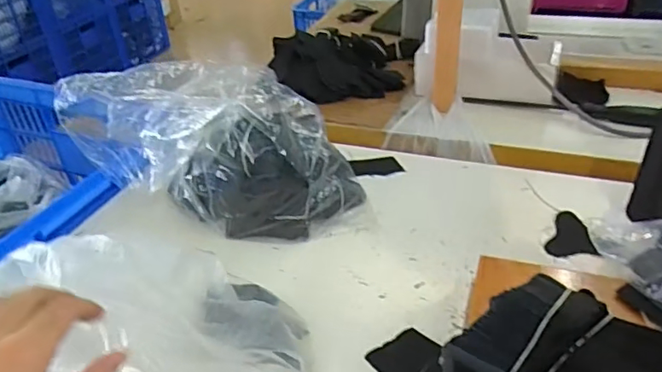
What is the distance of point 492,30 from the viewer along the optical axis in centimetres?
68.9

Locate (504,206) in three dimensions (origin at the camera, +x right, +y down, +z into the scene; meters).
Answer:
(0.178, 0.021, 0.545)

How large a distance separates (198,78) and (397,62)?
35.5 centimetres

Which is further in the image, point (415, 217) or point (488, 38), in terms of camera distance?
point (488, 38)

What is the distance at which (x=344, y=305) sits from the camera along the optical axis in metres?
0.452

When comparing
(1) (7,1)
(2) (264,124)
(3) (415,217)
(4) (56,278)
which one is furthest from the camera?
(1) (7,1)

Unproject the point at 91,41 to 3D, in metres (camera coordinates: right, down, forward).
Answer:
(-1.177, -0.711, 2.606)

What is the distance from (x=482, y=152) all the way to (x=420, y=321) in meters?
0.277

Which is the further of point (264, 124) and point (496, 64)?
point (496, 64)

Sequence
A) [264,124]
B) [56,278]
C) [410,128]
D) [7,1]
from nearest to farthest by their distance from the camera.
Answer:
[56,278] → [264,124] → [410,128] → [7,1]

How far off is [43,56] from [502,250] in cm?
236.5

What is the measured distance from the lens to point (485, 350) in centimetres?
33.1

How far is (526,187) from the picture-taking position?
1.874 feet

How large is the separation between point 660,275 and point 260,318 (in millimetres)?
288

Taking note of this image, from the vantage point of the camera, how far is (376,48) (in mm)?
837

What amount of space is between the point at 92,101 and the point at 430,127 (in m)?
0.393

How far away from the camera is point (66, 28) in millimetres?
2442

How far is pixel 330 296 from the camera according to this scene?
0.462 metres

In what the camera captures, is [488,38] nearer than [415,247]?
No

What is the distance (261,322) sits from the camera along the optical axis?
36.5cm

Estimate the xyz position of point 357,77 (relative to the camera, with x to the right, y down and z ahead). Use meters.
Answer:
(0.037, -0.152, 0.742)

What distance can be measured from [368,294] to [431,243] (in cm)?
8.9

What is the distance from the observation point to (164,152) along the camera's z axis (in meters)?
0.549
